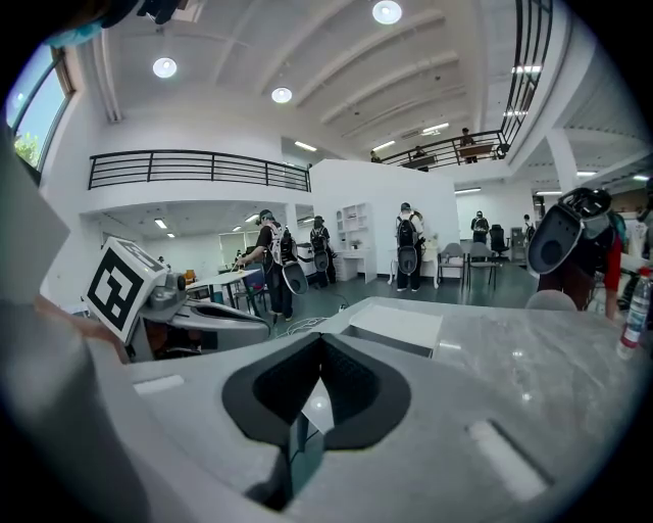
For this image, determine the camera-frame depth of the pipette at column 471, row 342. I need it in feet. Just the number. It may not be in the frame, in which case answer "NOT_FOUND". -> NOT_FOUND
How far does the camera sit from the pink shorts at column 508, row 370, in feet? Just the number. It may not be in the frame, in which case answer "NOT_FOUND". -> NOT_FOUND
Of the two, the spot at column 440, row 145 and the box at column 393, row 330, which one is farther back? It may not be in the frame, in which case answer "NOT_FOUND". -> spot at column 440, row 145
